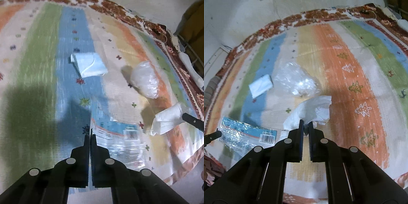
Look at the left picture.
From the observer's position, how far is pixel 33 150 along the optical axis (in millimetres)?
150

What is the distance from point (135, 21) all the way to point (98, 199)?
1085mm

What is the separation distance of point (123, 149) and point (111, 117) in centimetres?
7.4

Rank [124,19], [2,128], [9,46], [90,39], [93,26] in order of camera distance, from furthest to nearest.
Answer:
[124,19], [93,26], [90,39], [9,46], [2,128]

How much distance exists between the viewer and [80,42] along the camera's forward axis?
34.0 cm

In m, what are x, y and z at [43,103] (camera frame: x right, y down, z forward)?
(-0.108, 0.002, 0.198)

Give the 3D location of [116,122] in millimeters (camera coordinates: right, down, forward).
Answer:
(32, 44, 246)

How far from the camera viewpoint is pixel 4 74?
18.3cm

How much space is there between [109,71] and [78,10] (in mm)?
483

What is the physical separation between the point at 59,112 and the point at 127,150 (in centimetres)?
15.4

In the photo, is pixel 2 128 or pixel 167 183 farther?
pixel 167 183

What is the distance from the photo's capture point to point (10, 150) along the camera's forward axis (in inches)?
5.16

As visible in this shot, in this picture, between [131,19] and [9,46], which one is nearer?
[9,46]

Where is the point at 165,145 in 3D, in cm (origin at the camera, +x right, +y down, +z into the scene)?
(18.7, 11.9, 28.3)

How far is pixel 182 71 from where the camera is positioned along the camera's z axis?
31.32 inches

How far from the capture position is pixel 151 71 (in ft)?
0.90

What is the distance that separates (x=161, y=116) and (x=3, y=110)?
334mm

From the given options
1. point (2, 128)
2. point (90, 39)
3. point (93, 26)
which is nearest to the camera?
point (2, 128)

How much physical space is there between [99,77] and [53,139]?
0.619 feet

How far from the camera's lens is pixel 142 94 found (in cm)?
33.7

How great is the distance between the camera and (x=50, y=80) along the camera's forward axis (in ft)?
0.75

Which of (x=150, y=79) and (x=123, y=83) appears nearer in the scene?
(x=150, y=79)

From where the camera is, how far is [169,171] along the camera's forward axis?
0.782 ft
